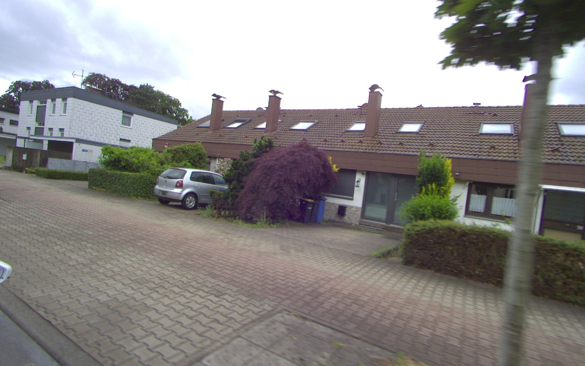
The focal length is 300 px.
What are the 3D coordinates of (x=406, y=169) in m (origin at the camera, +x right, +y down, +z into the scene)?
(4.39, -0.81, 11.74)

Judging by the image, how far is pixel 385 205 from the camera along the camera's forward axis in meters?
12.5

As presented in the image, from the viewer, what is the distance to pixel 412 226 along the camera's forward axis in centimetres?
657

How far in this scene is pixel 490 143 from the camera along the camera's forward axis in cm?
1165

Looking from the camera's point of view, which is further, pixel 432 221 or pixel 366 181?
pixel 366 181

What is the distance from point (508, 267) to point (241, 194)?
775 cm

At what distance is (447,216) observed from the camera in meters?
6.91

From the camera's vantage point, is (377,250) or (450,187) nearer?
(377,250)

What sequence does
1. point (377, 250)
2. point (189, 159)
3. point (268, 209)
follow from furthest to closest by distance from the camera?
point (189, 159) → point (268, 209) → point (377, 250)

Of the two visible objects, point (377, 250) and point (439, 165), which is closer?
point (377, 250)

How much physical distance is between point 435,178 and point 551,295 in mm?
5463

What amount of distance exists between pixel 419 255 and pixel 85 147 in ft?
78.3

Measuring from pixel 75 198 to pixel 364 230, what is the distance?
10493 mm

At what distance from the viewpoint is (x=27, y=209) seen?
7.76 m

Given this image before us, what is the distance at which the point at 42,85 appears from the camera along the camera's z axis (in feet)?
246

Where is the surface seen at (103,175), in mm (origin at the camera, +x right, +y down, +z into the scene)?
(-8030, -630, 12690)

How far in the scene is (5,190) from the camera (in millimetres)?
10530

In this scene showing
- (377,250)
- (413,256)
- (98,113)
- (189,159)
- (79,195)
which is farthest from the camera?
(98,113)

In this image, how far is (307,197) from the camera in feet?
42.7

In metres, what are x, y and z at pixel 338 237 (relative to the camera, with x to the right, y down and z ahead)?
(1.37, 1.36, 9.26)

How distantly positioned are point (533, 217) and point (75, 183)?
758 inches

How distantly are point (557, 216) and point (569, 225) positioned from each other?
1.32 ft

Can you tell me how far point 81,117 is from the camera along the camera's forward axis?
2793cm
